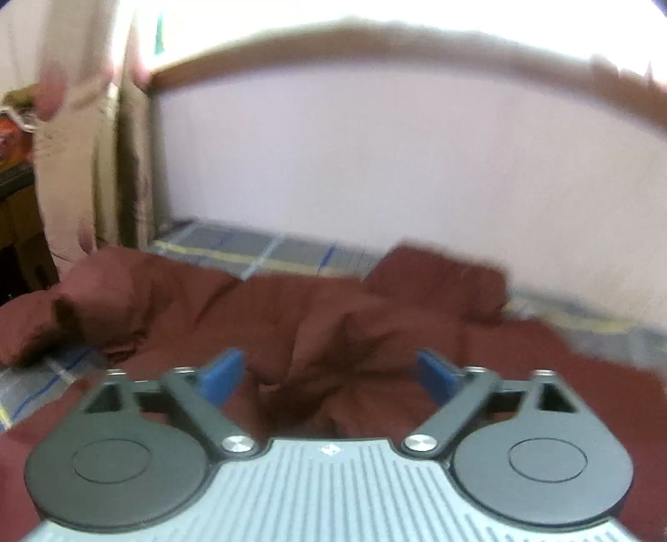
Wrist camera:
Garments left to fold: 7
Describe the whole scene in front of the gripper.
A rumpled maroon piece of fabric, possibly a garment, is spread over a surface covered in grey checked cloth, beside a pale wall. A patterned curtain hangs at the left, and bright light comes in above the wall. The gripper's grey parts and blue tips are visible along the bottom.

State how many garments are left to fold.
7 garments

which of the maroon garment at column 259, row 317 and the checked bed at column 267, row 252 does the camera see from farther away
The checked bed.

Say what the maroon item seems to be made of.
It seems to be made of soft fabric.

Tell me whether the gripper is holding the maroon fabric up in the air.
No, the maroon fabric is lying on the surface.

